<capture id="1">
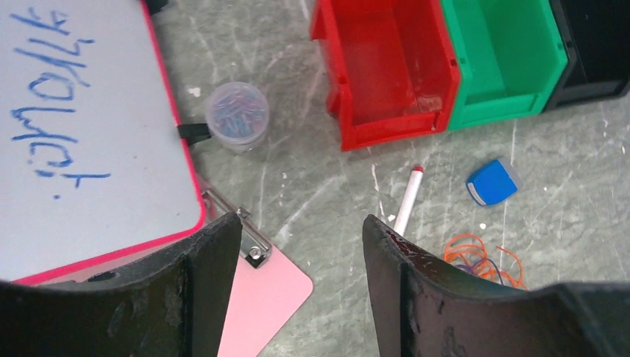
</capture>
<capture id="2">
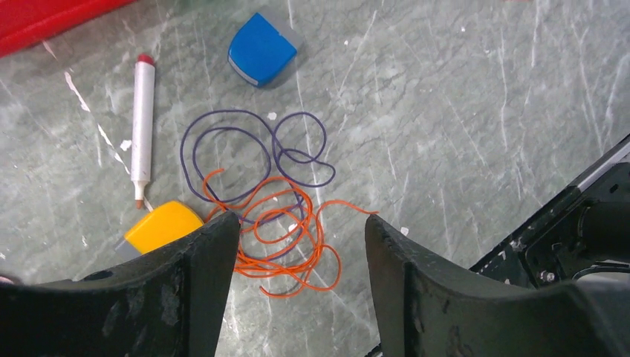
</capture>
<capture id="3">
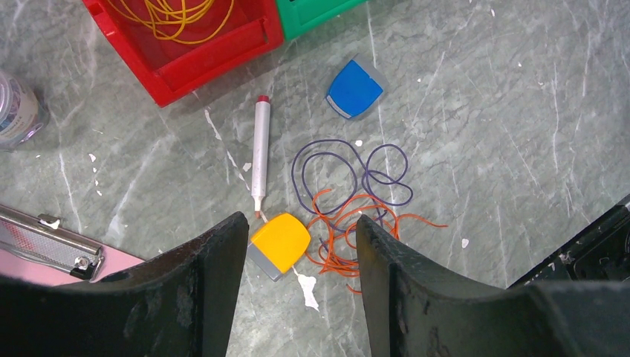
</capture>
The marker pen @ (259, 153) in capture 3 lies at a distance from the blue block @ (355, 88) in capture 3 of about 108 millimetres.
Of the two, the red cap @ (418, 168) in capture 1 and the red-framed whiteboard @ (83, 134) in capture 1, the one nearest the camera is the red-framed whiteboard.
